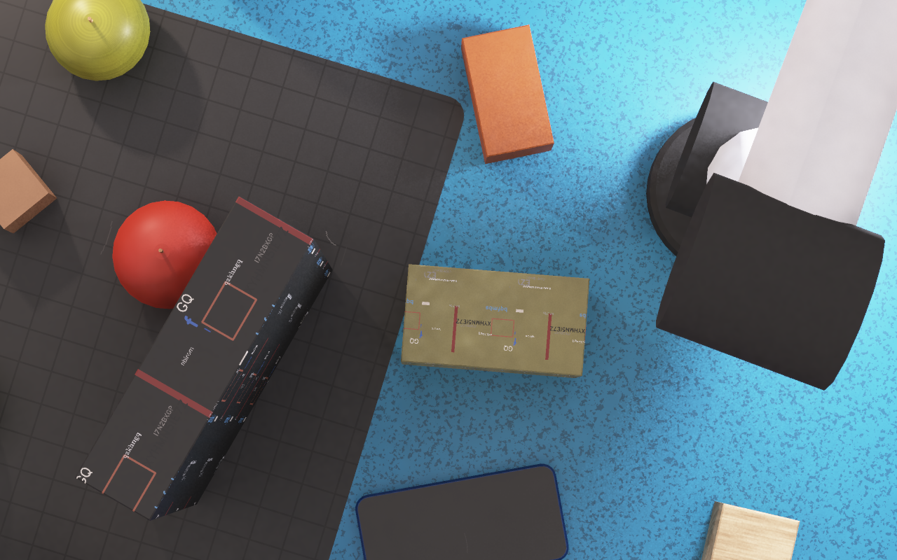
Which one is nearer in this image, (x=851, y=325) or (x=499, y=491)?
(x=851, y=325)

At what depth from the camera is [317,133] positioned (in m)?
1.786

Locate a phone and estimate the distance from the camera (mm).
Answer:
[467, 519], 1762 mm

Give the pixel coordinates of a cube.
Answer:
(20,192)

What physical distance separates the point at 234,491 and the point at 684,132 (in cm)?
41.2

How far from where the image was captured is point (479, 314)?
1697 mm

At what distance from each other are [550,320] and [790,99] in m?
0.397

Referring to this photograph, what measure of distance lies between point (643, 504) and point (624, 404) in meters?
0.073

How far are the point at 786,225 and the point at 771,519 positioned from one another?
47.8 centimetres

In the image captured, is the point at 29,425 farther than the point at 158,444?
Yes

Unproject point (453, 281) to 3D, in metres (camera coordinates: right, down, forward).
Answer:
(0.004, 0.001, 1.699)

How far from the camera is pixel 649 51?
1792 millimetres

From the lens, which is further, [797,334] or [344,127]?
[344,127]

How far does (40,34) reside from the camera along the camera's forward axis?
1.788 m

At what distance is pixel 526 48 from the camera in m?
1.742

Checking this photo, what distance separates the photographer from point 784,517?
5.640ft

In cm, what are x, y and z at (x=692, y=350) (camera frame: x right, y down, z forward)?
(17.6, 5.1, 177.9)

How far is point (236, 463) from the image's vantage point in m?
1.771

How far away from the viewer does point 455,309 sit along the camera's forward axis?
66.83 inches
